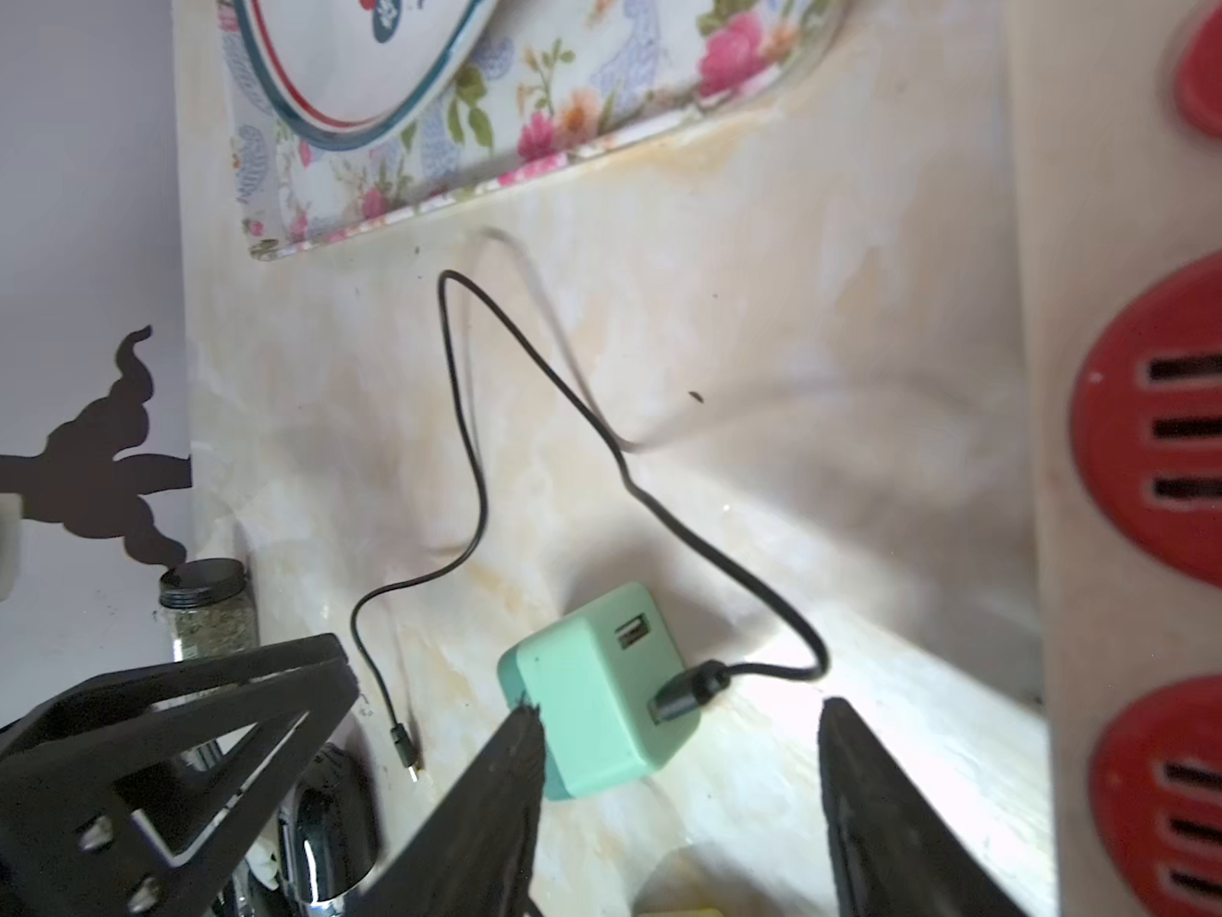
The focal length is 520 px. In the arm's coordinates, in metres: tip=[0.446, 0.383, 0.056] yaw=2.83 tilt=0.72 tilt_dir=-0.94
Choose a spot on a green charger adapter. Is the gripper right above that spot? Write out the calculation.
Green charger adapter: pixel (594, 666)
Going straight down, the gripper lands at: (775, 652)
Error right in the picture ≈ -0.037 m
Error up in the picture ≈ -0.003 m
Picture right, in the arm's axes = (cos(yaw), sin(yaw)) = (cos(2.83), sin(2.83)) = (-0.952, 0.307)
Picture up, in the arm's axes = (-sin(yaw), cos(yaw)) = (-0.307, -0.952)
Move = error right × picture right + error up × picture up = -0.037 × (-0.952, 0.307) + (-0.003) × (-0.307, -0.952) = (0.036, -0.009) m
New position = tip + move = (0.446, 0.383) + (0.036, -0.009) = (0.482, 0.374) m
Distance to move = √(0.036² + (-0.009)²) = 0.037 m
Lined up (within 0.02 m)? 0.037 ≥ 0.02, so no
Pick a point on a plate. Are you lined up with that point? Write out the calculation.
Plate: pixel (350, 62)
Going straight down, the gripper lands at: (775, 652)
Error right in the picture ≈ -0.155 m
Error up in the picture ≈ 0.170 m
Picture right, in the arm's axes = (cos(yaw), sin(yaw)) = (cos(2.83), sin(2.83)) = (-0.952, 0.307)
Picture up, in the arm's axes = (-sin(yaw), cos(yaw)) = (-0.307, -0.952)
Move = error right × picture right + error up × picture up = -0.155 × (-0.952, 0.307) + 0.170 × (-0.307, -0.952) = (0.095, -0.209) m
New position = tip + move = (0.446, 0.383) + (0.095, -0.209) = (0.541, 0.174) m
Distance to move = √(0.095² + (-0.209)²) = 0.230 m
Lined up (within 0.02 m)? 0.230 ≥ 0.02, so no
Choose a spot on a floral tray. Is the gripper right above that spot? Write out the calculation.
Floral tray: pixel (579, 78)
Going straight down, the gripper lands at: (775, 652)
Error right in the picture ≈ -0.055 m
Error up in the picture ≈ 0.139 m
Picture right, in the arm's axes = (cos(yaw), sin(yaw)) = (cos(2.83), sin(2.83)) = (-0.952, 0.307)
Picture up, in the arm's axes = (-sin(yaw), cos(yaw)) = (-0.307, -0.952)
Move = error right × picture right + error up × picture up = -0.055 × (-0.952, 0.307) + 0.139 × (-0.307, -0.952) = (0.010, -0.149) m
New position = tip + move = (0.446, 0.383) + (0.010, -0.149) = (0.456, 0.234) m
Distance to move = √(0.010² + (-0.149)²) = 0.149 m
Lined up (within 0.02 m)? 0.149 ≥ 0.02, so no
